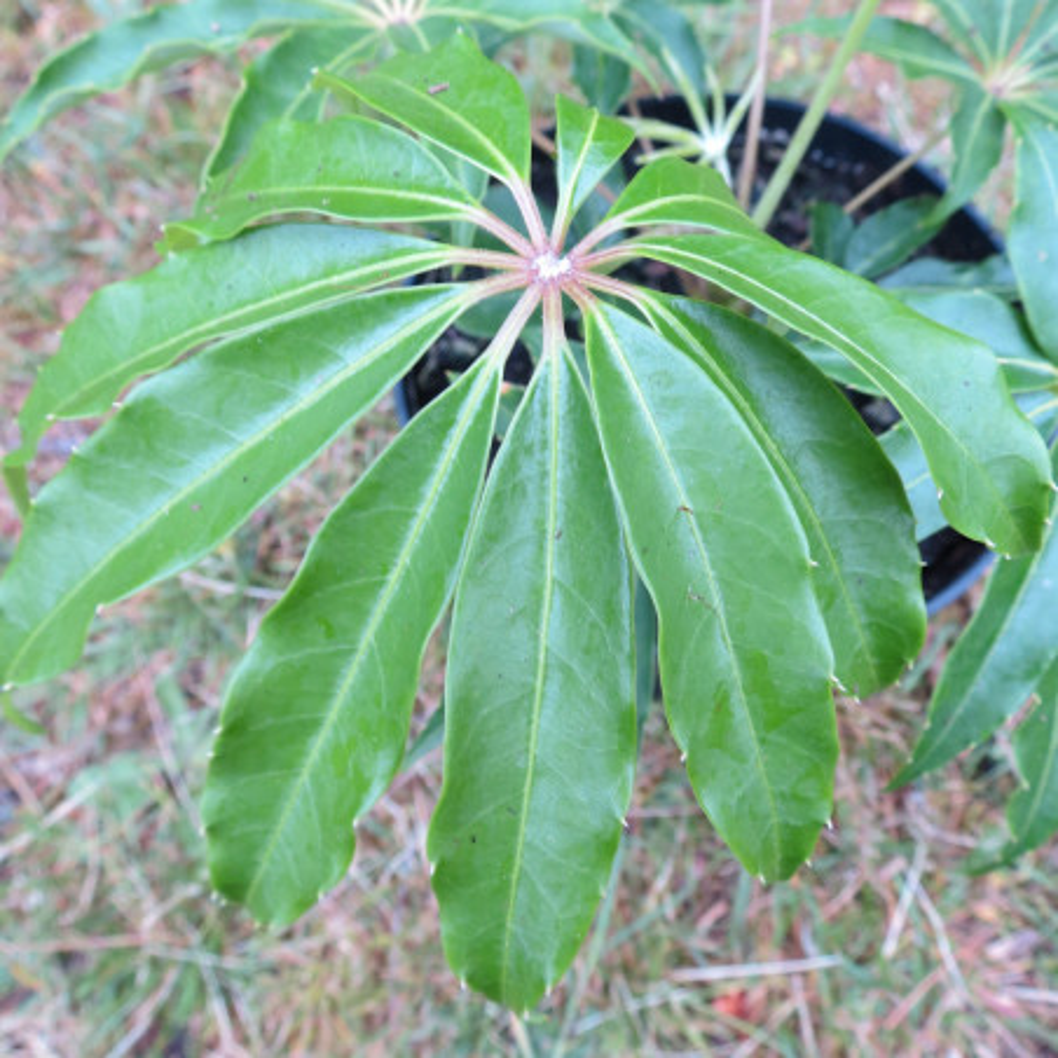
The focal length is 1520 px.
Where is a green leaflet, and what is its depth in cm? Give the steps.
Position in the image: (537, 705)
Opposite edges: (513, 1005), (565, 354)
Span in the image = sqrt((565 - 513)^2 + (1005 - 354)^2) = 653 px
True span: about 14.6 cm
Distance from the camera = focal length * true span / span in the image = 1520 * 14.6 / 653 = 34.0 cm
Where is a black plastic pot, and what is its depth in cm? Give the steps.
Position in the image: (789, 225)
Opposite edges: (443, 338), (1000, 249)
Span in the image = sqrt((1000 - 443)^2 + (338 - 249)^2) = 564 px
True span: about 20.2 cm
Distance from the camera = focal length * true span / span in the image = 1520 * 20.2 / 564 = 54.4 cm
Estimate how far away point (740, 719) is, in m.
0.328
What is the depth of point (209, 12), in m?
0.433
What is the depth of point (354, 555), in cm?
33.4
